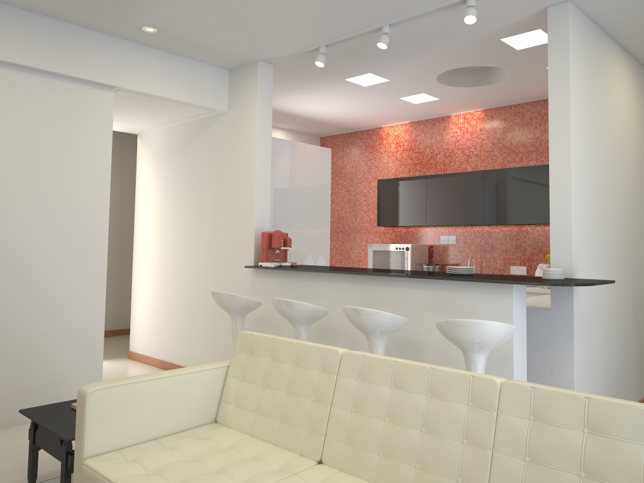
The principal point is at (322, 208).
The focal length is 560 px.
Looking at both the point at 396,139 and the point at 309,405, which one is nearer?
the point at 309,405

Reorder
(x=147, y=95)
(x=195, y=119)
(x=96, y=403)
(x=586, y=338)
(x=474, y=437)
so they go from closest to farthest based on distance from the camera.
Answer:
(x=474, y=437)
(x=96, y=403)
(x=586, y=338)
(x=147, y=95)
(x=195, y=119)

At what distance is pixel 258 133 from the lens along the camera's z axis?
5.36 meters

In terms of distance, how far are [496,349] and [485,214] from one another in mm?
3312

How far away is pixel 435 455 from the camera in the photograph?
2.12 metres

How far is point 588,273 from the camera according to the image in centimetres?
407

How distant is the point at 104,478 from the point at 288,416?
2.75 ft

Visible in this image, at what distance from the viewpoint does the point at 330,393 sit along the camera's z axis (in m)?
2.55

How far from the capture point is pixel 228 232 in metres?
5.56

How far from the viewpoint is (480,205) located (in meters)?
6.69

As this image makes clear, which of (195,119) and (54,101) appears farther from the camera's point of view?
(195,119)

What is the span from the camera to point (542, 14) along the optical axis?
424 centimetres

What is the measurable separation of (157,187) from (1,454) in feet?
11.3

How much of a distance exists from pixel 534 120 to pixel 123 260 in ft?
20.2

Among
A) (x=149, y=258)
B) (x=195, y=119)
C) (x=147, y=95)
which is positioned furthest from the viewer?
(x=149, y=258)

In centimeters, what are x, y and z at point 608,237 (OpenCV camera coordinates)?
(228, 23, 443)

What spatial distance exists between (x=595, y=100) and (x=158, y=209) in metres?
4.68

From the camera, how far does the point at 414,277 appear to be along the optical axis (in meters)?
3.89

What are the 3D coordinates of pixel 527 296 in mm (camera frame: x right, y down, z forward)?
(2259, 964, 6107)

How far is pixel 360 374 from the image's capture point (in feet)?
8.16

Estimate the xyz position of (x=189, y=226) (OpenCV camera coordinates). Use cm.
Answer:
(-144, 19, 605)

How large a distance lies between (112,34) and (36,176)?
138 cm

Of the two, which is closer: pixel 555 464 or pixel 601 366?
pixel 555 464
